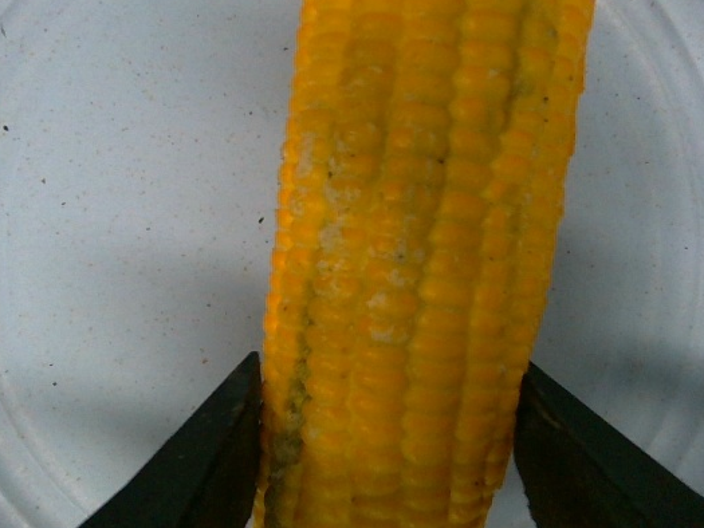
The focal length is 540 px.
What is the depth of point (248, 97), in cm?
11.6
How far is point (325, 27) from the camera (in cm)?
7.6
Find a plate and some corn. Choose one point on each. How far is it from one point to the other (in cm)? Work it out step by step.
Plate: pixel (94, 71), depth ≈ 11.5 cm
Corn: pixel (440, 58), depth ≈ 7.1 cm
Difference in the image plane ≈ 6.7 cm
Depth difference = 11.5 - 7.1 = 4.4 cm
Straight-line distance = √(difference in the image plane² + depth difference²) = √(6.7² + 4.4²) = 8.0 cm
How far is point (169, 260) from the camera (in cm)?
11.8
